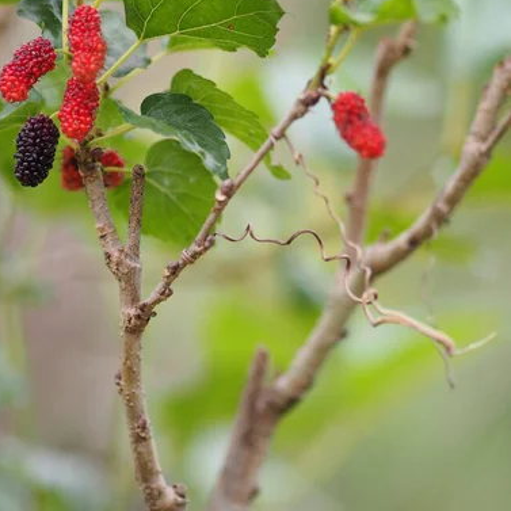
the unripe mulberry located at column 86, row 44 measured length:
2.3 cm
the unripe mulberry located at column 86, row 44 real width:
1.2 cm
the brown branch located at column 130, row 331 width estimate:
0.7 cm
